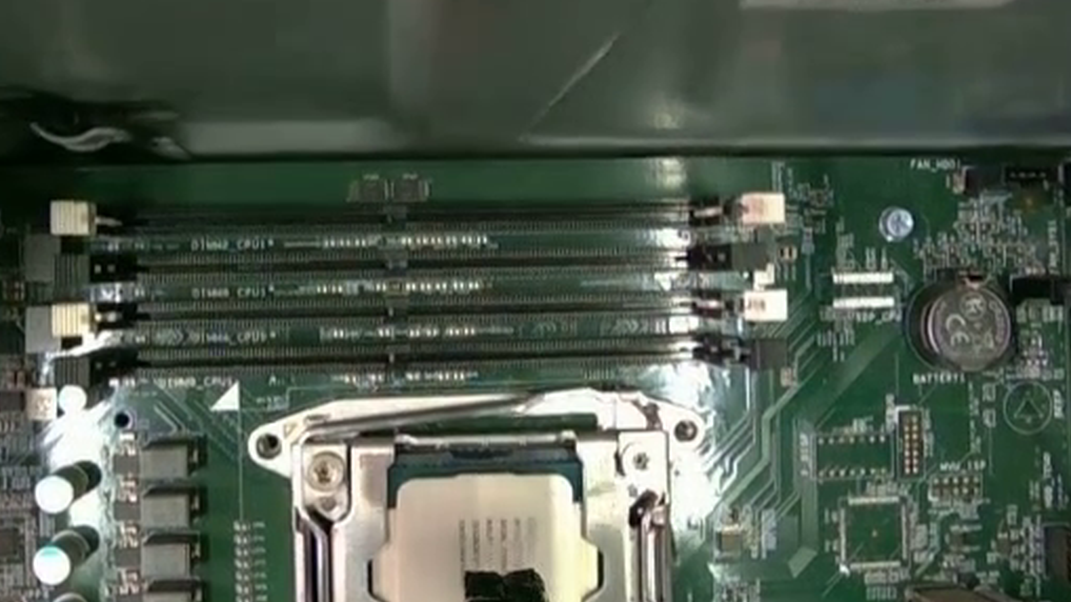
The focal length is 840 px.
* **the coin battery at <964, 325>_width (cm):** 2.4
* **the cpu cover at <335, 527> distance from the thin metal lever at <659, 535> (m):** 0.072
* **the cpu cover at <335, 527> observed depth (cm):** 18.1
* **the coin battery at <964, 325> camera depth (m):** 0.190
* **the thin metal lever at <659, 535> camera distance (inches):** 7.3
